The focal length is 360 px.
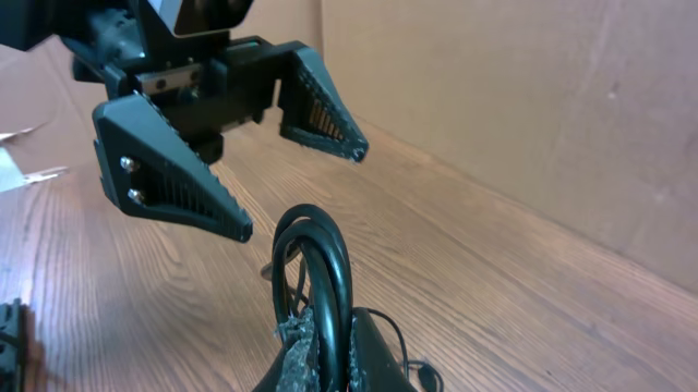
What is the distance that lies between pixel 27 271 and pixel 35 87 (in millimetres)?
417

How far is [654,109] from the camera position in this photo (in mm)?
440

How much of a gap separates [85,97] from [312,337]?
3.199 feet

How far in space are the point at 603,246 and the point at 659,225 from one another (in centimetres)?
8.3

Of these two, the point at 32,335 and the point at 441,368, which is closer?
the point at 441,368

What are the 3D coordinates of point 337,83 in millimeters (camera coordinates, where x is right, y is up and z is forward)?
(-25, 322, 1021)

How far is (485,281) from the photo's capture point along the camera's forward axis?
506 mm

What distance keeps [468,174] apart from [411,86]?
0.758ft

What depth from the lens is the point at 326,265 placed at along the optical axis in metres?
0.10

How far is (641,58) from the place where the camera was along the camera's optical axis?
0.43 metres

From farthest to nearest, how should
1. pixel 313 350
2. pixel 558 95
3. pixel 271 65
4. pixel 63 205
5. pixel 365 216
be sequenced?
pixel 63 205 → pixel 365 216 → pixel 558 95 → pixel 271 65 → pixel 313 350

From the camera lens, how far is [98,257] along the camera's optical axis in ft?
1.94

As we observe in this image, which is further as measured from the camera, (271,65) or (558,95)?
(558,95)

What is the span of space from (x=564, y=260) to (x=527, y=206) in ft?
0.43

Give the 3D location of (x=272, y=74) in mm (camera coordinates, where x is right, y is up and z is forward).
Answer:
(-47, 76, 223)

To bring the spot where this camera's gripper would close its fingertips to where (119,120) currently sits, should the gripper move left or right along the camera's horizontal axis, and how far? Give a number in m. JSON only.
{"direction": "left", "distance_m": 0.092}

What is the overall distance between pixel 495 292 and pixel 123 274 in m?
0.56

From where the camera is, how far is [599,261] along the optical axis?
1.721 ft

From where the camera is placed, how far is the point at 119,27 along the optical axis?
0.666ft

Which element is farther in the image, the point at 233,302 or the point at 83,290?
the point at 83,290

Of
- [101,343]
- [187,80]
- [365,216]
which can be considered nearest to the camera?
[187,80]

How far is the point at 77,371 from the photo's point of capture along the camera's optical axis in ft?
1.40

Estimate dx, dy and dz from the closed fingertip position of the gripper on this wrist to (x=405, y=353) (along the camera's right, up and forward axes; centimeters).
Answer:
(7.1, -15.6, 32.9)

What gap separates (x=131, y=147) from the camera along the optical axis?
0.488 ft

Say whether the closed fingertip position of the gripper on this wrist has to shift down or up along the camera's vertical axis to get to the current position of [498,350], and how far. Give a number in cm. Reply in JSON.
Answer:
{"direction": "down", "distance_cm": 15.2}

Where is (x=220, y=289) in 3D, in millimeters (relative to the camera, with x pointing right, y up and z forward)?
(-185, -139, 521)

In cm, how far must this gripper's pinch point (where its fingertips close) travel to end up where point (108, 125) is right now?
12.6
